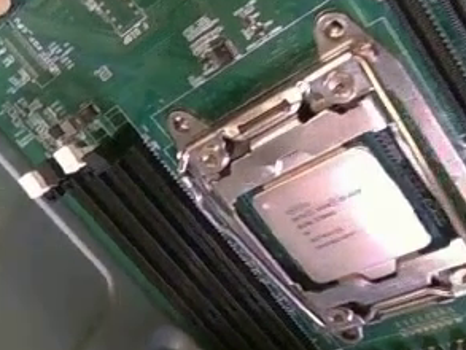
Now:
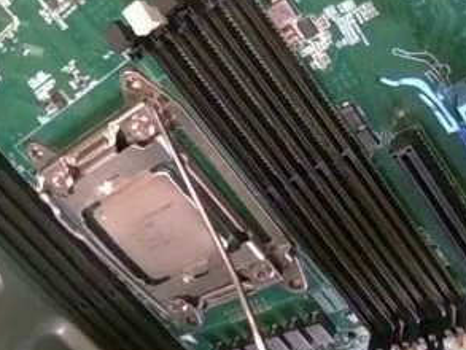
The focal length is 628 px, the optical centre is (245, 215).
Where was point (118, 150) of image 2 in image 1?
[302, 118]
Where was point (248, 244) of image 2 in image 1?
[458, 240]
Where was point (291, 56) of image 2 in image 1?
out of view
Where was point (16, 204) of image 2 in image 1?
[145, 190]
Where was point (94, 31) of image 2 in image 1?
out of view
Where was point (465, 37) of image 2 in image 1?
out of view
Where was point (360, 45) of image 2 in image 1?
out of view
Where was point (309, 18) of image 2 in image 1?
out of view
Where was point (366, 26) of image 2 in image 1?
out of view
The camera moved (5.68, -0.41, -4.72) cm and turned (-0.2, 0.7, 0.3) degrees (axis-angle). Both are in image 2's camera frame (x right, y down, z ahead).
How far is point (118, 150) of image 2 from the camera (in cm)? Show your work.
In image 1: (302, 118)
Lens distortion: small
With the camera's turn undone = (302, 118) rotated by (0.2, -0.7, -0.3) degrees = (294, 116)
Shift in x = 294 - 118 = 176 px
Pixels from centre = 294 - 245 = 49 px
Depth = (focal length · move right - pixels from centre · move ahead) / shift = (628 · 5.68 - 49 · (-4.72)) / 176 = (3567.04 - (-231.28)) / 176 = 3798.32 / 176 = 21.6 cm
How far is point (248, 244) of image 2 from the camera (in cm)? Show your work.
In image 1: (458, 240)
Lens distortion: small
With the camera's turn undone = (458, 240) rotated by (0.2, -0.7, -0.3) degrees = (450, 237)
Shift in x = 450 - 248 = 202 px
Pixels from centre = 450 - 245 = 205 px
Depth = (focal length · move right - pixels from centre · move ahead) / shift = (628 · 5.68 - 205 · (-4.72)) / 202 = (3567.04 - (-967.6)) / 202 = 4534.64 / 202 = 22.4 cm
